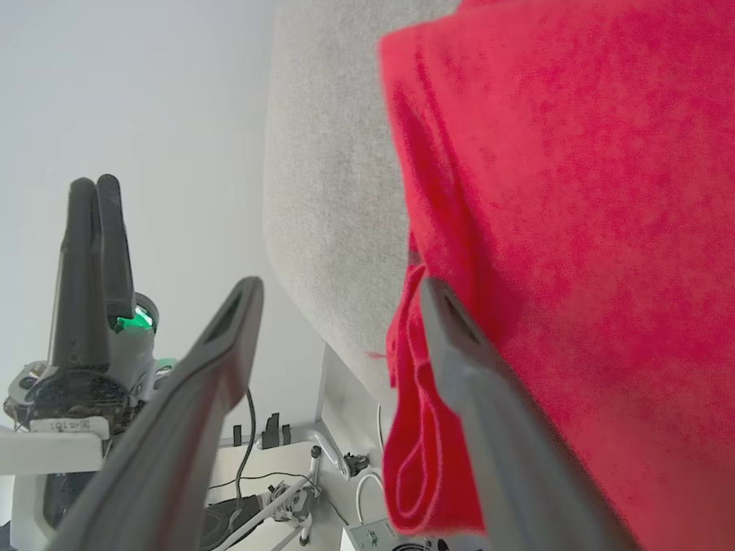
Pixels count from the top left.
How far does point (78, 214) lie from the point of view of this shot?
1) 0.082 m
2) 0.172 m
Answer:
2
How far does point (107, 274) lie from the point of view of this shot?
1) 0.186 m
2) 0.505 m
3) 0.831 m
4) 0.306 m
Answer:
1
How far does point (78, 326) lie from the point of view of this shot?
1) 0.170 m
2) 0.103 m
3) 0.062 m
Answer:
1
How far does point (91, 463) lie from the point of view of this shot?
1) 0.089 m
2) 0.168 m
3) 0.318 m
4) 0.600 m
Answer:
2
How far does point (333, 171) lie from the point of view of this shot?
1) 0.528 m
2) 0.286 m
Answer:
2
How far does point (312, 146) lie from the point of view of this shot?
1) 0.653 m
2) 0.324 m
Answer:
2
